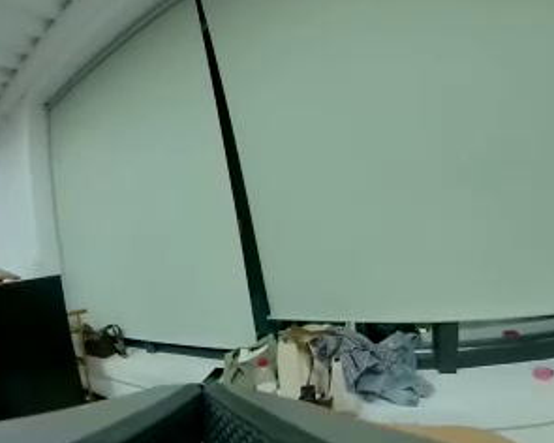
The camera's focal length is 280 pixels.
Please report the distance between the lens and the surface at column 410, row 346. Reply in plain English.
It's about 1119 mm away.
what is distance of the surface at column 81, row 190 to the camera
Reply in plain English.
Depth: 1736 mm.
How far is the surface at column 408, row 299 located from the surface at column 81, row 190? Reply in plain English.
I get 2110 mm.
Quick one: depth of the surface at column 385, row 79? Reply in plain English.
Close to 1106 mm.
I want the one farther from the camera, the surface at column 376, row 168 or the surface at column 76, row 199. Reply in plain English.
The surface at column 76, row 199 is the farther one.
